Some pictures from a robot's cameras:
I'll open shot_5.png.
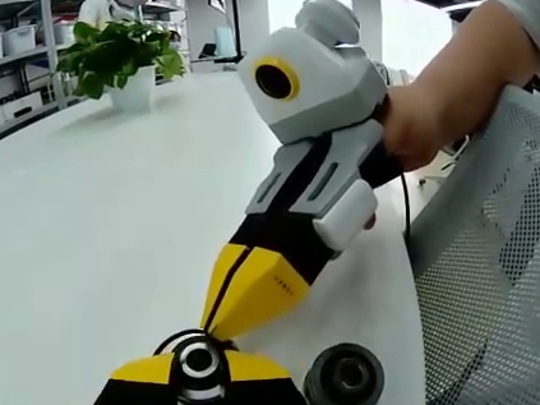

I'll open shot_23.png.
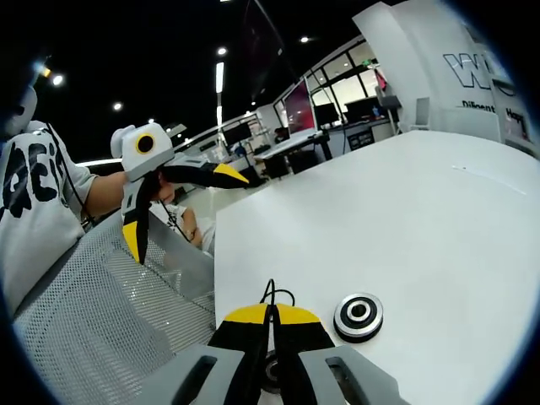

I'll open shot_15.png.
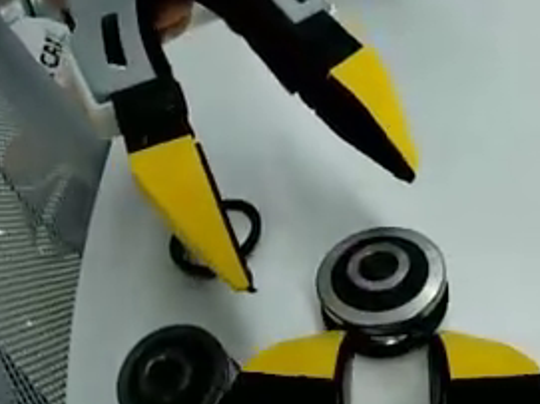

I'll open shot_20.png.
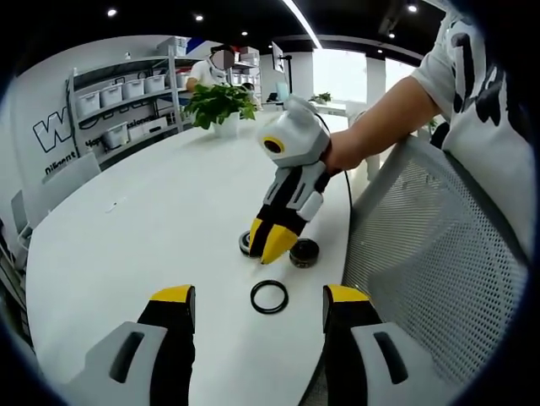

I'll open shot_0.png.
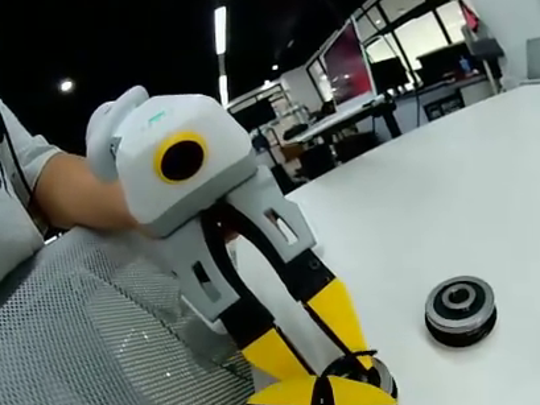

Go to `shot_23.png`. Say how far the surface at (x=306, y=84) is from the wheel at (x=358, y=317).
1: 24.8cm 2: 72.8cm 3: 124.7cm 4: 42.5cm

2

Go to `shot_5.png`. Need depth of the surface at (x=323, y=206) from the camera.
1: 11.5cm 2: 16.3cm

1

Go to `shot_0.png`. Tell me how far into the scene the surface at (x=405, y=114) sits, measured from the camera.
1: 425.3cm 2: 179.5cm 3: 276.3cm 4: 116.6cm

2

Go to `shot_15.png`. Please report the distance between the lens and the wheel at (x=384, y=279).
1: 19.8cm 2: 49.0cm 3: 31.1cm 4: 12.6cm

4

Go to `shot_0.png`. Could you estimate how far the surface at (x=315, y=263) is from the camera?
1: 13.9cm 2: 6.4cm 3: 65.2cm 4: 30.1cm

1

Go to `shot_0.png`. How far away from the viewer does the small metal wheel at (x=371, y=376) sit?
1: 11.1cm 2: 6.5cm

1

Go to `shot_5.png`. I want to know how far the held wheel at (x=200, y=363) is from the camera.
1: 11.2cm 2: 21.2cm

1

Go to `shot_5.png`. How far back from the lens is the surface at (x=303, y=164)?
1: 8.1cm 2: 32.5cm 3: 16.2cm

3

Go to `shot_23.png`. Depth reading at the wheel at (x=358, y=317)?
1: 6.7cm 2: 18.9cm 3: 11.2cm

3

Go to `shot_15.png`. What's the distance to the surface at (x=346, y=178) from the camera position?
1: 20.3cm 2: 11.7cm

1

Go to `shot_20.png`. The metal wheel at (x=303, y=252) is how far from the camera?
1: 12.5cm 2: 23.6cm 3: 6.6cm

2

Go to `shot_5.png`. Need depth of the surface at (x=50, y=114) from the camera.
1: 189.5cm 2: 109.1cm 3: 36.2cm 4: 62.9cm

1

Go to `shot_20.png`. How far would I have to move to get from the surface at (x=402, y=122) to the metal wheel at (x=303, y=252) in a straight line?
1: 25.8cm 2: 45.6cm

1

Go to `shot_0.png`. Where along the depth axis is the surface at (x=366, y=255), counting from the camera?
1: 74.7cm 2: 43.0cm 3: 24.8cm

3

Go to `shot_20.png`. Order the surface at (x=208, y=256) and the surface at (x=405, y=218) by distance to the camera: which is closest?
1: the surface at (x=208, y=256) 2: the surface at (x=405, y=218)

2

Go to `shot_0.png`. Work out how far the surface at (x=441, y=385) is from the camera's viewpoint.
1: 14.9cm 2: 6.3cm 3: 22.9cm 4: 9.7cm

4

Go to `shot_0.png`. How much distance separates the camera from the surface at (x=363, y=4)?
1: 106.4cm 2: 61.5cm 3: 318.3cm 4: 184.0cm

3

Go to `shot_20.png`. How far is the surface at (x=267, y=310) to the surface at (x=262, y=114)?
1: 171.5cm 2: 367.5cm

1

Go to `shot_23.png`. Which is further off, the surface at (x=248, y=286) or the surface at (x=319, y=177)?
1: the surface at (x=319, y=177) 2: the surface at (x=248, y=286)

1

